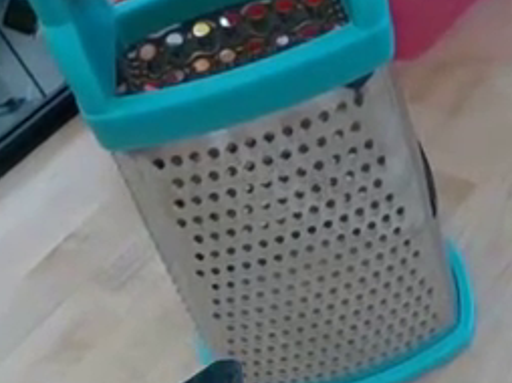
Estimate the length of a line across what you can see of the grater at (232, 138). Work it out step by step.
True span ≈ 10.2 cm
Edges: (122, 169), (398, 92)
Span in pixels = √((398 - 122)² + (169 - 92)²) = 287 px
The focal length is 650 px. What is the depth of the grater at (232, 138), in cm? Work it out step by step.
Depth = focal length · true span / span in pixels = 650 · 10.2 / 287 = 23.1 cm
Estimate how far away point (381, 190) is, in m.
0.258
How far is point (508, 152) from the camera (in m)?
0.426
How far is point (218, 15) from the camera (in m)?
0.255
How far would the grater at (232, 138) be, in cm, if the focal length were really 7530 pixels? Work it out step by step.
Depth = focal length · true span / span in pixels = 7530 · 10.2 / 287 = 267.6 cm
